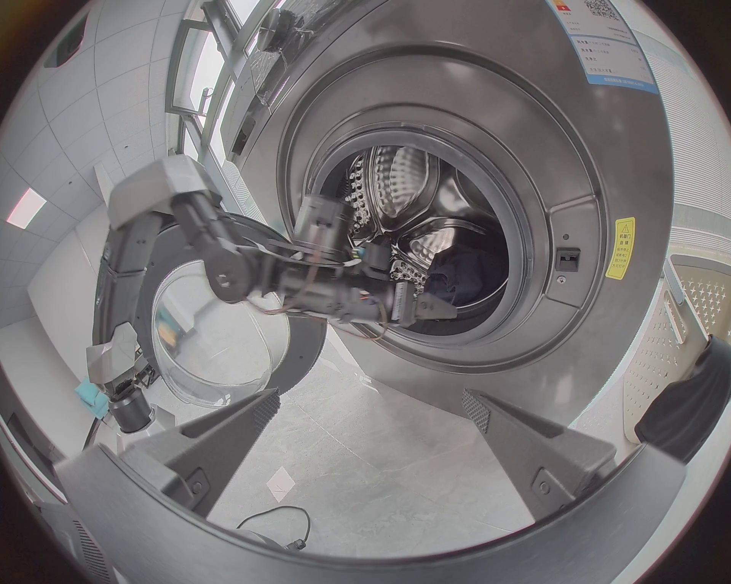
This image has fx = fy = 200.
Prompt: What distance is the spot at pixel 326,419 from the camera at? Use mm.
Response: 590 millimetres

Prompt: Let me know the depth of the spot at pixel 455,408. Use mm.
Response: 422 millimetres

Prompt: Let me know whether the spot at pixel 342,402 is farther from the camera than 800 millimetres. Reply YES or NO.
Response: NO

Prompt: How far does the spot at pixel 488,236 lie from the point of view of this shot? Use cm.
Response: 40.3 centimetres

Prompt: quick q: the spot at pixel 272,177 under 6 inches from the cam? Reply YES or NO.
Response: NO

